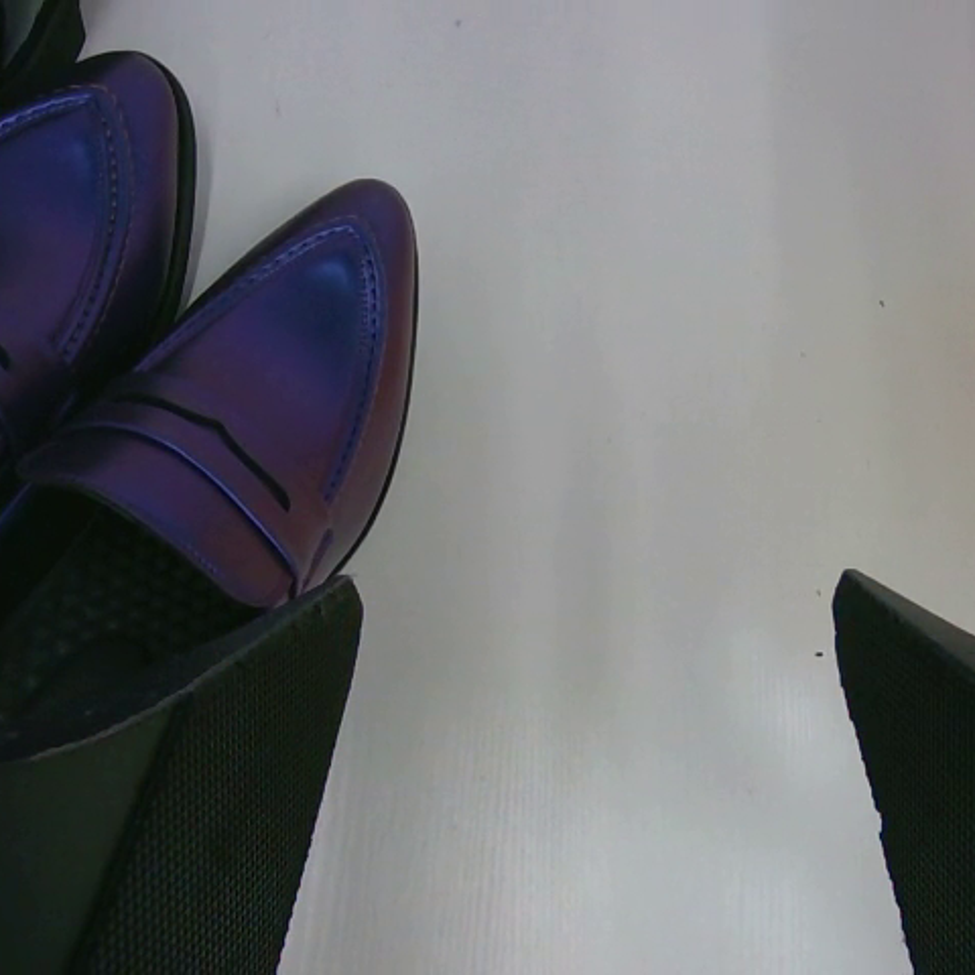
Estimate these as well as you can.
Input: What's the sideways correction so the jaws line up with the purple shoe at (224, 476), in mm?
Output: 114 millimetres left, more or less.
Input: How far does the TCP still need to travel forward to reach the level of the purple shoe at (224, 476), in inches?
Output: 3.1 inches more.
